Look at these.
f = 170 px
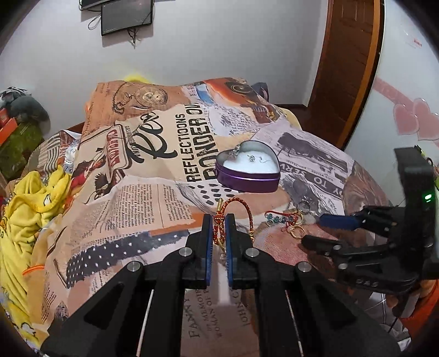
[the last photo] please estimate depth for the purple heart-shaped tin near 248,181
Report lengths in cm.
23 cm

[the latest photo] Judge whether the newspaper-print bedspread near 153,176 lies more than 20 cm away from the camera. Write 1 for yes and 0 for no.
1

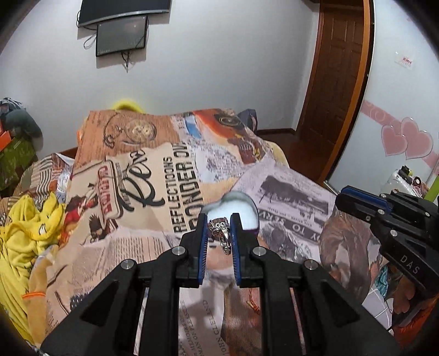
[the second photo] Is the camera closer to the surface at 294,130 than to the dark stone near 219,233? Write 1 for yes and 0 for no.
0

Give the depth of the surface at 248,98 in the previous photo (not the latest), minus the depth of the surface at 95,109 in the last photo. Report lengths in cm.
-34 cm

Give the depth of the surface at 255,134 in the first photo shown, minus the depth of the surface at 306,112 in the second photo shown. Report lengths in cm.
-151 cm

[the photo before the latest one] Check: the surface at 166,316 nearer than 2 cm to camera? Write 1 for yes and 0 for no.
0

